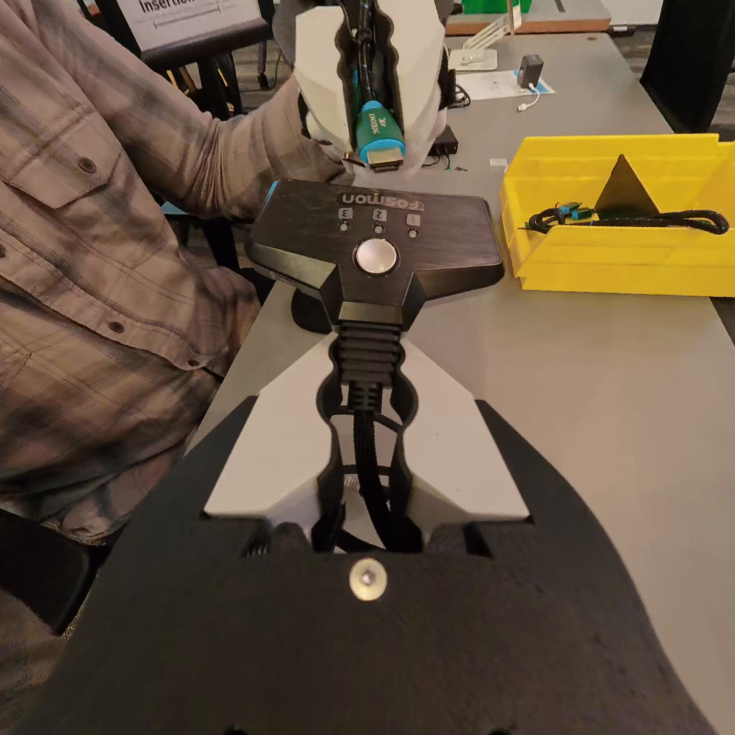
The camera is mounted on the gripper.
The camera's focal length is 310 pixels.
The camera depth at the yellow bin located at (616, 258) is 35.4 centimetres.
Looking through the camera, the black switch located at (374, 238) is about 11.6 centimetres away.
Of the grey table located at (557, 397) and the surface at (249, 285), the more remote from the camera is the surface at (249, 285).
From the camera's viewpoint, the farther of the surface at (97, 396) and the surface at (573, 525) is the surface at (97, 396).
From the lens, the surface at (180, 394) is about 35.4 centimetres away.
The surface at (3, 43) is at a depth of 24.0 centimetres.
As the crow flies, the black switch located at (374, 238) to the surface at (512, 199) is 42.9 centimetres.
